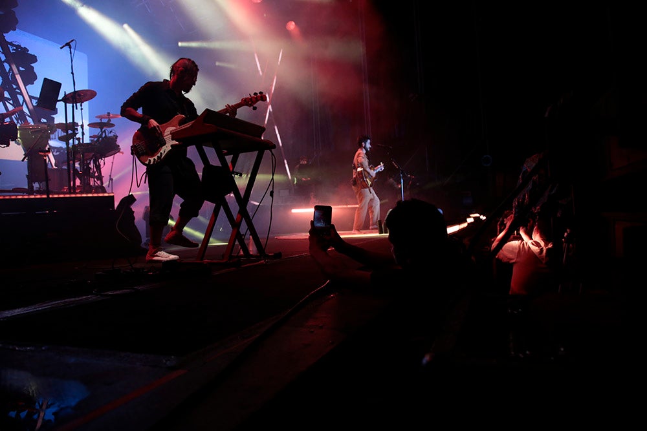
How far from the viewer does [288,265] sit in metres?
2.80

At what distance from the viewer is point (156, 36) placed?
12203mm

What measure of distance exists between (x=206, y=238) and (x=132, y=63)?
1238cm

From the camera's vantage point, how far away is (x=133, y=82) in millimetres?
12594

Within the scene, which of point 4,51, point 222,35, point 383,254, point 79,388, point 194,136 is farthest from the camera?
point 222,35

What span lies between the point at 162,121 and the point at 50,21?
10346 mm

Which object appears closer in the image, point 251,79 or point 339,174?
point 339,174

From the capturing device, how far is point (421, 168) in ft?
27.6

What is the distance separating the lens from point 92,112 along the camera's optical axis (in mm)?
12750

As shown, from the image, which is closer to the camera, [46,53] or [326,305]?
[326,305]

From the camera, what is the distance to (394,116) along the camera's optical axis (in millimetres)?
8953

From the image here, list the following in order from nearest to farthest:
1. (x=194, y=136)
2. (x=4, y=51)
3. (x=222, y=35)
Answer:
(x=194, y=136)
(x=4, y=51)
(x=222, y=35)

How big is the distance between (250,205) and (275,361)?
10.1 m

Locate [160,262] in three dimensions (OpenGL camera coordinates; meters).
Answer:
(-1.33, -0.39, -3.02)

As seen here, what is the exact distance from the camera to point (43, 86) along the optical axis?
18.6 ft

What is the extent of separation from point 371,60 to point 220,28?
18.1ft

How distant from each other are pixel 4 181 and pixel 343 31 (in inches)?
369

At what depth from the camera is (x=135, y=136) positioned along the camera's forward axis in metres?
2.96

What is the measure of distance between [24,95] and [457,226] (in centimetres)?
1032

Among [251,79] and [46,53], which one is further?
[251,79]

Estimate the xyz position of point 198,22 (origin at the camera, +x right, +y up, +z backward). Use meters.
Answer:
(-3.98, 6.15, -11.75)

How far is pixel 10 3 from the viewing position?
8805 mm

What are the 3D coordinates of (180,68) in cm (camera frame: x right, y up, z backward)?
(-124, 128, -320)
